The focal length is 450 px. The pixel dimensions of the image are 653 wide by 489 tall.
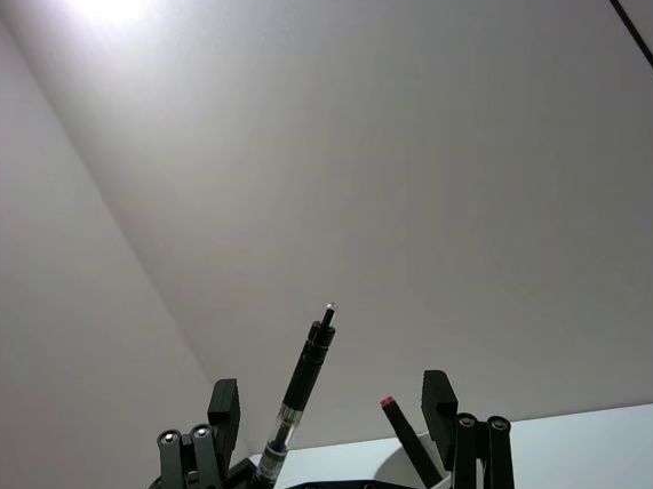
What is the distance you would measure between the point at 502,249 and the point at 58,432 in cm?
71.9

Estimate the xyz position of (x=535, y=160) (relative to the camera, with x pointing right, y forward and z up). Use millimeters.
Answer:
(194, 421, 78)

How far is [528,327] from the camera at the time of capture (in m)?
0.480

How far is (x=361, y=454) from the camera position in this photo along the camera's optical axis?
0.697 meters

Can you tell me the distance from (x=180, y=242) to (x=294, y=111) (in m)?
0.389

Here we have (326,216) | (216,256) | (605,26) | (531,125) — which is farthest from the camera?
(216,256)

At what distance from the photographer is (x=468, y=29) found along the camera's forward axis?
1.375ft

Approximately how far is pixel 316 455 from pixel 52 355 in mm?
480

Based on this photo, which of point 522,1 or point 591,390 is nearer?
point 522,1

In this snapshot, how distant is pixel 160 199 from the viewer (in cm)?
82.4

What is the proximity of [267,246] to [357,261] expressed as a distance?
164 mm

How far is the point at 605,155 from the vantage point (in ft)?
1.264

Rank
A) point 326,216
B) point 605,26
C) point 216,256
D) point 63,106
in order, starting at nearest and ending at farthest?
point 605,26 < point 326,216 < point 216,256 < point 63,106

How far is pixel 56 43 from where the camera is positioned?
33.39 inches

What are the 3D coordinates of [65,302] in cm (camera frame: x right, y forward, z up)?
(-45.9, 77.5, -10.2)

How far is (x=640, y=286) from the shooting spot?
1.315 ft

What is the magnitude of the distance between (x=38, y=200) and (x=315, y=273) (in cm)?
53.3

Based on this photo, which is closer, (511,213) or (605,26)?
(605,26)

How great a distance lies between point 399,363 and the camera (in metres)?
0.613

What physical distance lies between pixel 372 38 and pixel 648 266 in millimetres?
343

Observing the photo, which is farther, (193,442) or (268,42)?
(268,42)

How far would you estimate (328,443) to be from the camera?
0.779 meters

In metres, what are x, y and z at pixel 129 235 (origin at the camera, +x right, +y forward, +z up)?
(-0.419, 0.948, 0.018)
